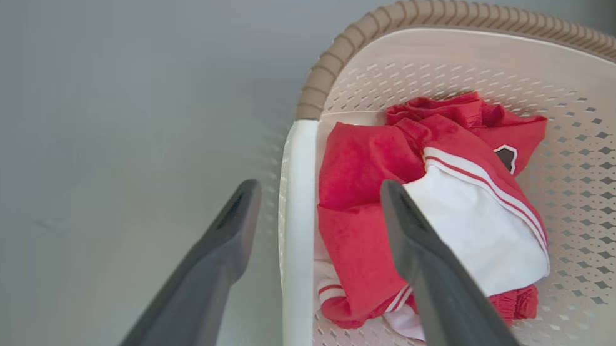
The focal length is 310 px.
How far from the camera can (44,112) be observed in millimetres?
219

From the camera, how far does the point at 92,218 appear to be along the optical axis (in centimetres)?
22.2

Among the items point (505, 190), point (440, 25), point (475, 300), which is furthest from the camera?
point (505, 190)

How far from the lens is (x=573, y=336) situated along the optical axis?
204 millimetres

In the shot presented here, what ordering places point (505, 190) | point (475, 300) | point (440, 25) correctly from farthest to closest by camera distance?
1. point (505, 190)
2. point (440, 25)
3. point (475, 300)

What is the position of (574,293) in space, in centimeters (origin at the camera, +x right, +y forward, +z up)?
(20.5, 22.4, -9.3)

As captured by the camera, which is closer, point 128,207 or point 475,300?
point 475,300

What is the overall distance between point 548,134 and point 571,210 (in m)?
0.063

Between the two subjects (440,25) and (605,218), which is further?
(605,218)

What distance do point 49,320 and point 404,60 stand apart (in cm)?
30.1

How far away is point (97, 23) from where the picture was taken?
8.78 inches

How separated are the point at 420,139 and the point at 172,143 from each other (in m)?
0.185

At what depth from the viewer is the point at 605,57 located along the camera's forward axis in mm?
176

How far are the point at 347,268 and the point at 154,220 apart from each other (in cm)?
14.8

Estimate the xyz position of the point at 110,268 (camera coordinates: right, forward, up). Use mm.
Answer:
(-146, 221, -70)

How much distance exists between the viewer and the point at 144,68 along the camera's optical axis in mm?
234

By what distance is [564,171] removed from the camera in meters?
0.236

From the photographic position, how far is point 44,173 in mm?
218

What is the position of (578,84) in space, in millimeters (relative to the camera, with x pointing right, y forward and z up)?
(180, 195, 59)

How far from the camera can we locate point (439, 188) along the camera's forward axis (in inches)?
7.71

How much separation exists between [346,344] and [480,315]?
0.185 m

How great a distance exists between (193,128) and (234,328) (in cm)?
15.7
